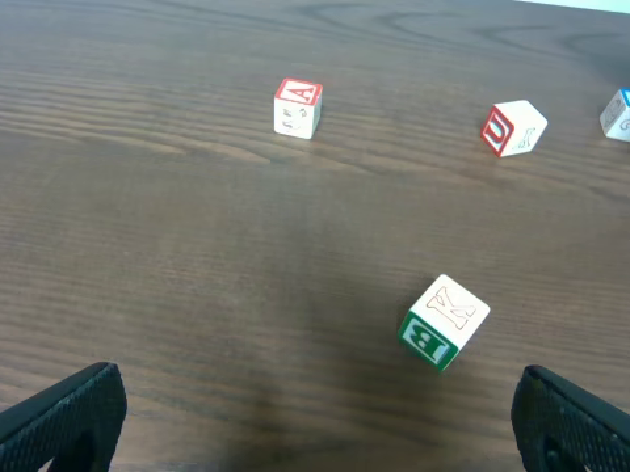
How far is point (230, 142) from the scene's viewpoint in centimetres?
31.8

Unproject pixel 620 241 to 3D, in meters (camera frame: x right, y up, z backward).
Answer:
(0.207, -0.004, -0.287)

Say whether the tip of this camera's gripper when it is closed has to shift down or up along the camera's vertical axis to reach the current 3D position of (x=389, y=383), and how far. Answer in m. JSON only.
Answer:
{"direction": "down", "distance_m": 0.040}

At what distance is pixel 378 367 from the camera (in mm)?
218

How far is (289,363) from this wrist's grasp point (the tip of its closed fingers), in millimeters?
125

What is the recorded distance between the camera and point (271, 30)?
0.428 metres

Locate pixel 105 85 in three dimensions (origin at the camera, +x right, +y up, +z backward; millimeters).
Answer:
(-173, 124, -350)

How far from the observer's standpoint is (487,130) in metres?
0.337

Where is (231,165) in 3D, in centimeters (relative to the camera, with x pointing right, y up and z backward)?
(-5.9, 5.0, -30.2)

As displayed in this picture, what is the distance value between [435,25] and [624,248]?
311 millimetres

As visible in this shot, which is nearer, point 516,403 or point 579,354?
point 516,403

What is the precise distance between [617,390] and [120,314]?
10.41 inches

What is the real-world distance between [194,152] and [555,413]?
28.0 centimetres

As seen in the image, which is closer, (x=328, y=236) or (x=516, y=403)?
(x=516, y=403)

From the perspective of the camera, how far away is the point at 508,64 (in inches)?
16.74

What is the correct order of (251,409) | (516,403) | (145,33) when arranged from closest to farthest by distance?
1. (516,403)
2. (251,409)
3. (145,33)

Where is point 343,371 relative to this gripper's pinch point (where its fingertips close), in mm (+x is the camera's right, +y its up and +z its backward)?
(15, -35, -120)

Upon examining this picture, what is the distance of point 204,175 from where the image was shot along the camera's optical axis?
294mm

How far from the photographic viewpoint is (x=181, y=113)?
1.099 feet

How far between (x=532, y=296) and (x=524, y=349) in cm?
3.7

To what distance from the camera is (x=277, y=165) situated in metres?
0.306

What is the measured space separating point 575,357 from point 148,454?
0.726 ft

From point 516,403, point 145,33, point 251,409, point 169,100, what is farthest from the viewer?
point 145,33

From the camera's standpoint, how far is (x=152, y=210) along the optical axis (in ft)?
0.890

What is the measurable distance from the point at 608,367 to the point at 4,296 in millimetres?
327

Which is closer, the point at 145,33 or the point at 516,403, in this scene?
the point at 516,403

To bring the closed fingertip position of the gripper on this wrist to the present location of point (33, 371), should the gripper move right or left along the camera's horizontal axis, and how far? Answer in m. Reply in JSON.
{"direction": "left", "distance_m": 0.135}
